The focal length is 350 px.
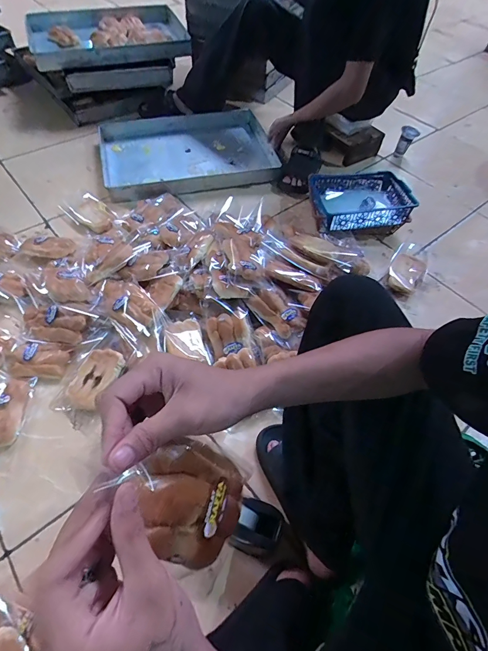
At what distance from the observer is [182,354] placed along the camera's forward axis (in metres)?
0.81

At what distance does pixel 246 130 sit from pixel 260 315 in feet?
3.07

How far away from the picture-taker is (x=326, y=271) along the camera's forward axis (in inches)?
34.54

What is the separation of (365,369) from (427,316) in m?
0.74

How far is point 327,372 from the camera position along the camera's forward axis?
0.34m

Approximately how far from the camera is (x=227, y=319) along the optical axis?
2.728 feet

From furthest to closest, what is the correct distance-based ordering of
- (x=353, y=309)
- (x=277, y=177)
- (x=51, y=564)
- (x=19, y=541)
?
(x=277, y=177), (x=19, y=541), (x=353, y=309), (x=51, y=564)

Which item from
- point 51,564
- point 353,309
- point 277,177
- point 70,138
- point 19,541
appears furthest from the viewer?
point 70,138

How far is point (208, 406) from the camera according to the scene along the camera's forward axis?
0.27 meters

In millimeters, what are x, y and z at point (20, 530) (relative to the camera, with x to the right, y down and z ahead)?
(-406, 373, 639)

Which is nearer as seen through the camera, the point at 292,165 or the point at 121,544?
the point at 121,544

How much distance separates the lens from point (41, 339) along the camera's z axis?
830 mm

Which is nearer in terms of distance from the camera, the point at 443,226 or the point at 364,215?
the point at 364,215

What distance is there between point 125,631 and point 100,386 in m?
0.62

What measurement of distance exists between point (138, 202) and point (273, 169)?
1.548ft

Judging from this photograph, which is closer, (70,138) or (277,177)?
(277,177)

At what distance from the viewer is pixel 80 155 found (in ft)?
4.33

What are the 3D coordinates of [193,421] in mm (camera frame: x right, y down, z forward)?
(-38, 73, 264)

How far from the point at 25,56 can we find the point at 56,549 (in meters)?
2.11

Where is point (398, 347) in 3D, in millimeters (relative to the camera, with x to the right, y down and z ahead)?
(169, 24, 383)

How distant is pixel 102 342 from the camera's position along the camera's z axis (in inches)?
32.37

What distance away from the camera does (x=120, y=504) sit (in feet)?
0.75

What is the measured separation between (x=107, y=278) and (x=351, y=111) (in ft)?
3.55
